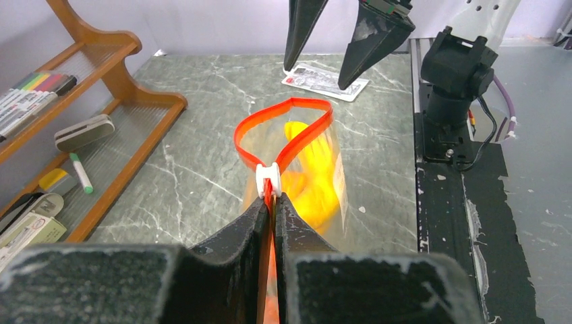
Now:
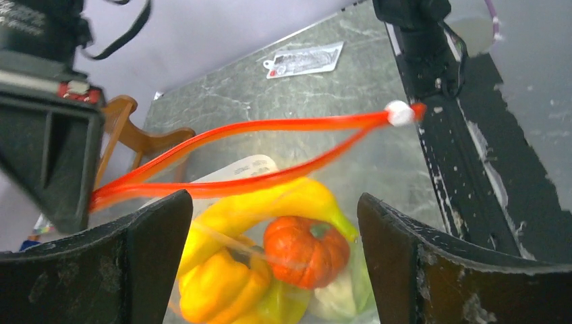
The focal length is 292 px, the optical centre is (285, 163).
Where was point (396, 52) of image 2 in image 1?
[416, 110]
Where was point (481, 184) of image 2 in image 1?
[465, 263]
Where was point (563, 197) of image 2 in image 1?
[540, 304]
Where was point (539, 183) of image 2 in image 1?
[520, 281]
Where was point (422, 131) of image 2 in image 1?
[421, 192]
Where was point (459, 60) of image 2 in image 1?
[474, 140]
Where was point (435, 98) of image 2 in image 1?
[442, 165]
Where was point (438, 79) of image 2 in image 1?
[450, 150]
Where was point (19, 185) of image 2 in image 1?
moved
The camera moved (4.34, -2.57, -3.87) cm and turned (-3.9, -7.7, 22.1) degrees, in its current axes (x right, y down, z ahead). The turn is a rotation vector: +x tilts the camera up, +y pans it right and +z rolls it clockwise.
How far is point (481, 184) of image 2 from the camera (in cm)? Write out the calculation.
Same point in image 1: (465, 263)
Lens distortion: small
With the camera's turn undone = (465, 263) rotated by (3.9, 7.7, -22.1) degrees = (545, 162)
Parallax in x = 545 - 481 = 64 px
Pixels from centre = 545 - 285 = 260 px
Depth = (focal length * move right - pixels from centre * move ahead) / parallax = (292 * 4.34 - 260 * (-3.87)) / 64 = (1267.28 - (-1006.2)) / 64 = 2273.48 / 64 = 35.5 cm
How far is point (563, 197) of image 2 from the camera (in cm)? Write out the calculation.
Same point in image 1: (540, 304)
Lens distortion: small
With the camera's turn undone = (540, 304) rotated by (3.9, 7.7, -22.1) degrees = (649, 173)
Parallax in x = 649 - 563 = 86 px
Pixels from centre = 649 - 285 = 364 px
Depth = (focal length * move right - pixels from centre * move ahead) / parallax = (292 * 4.34 - 364 * (-3.87)) / 86 = (1267.28 - (-1408.68)) / 86 = 2675.96 / 86 = 31.1 cm
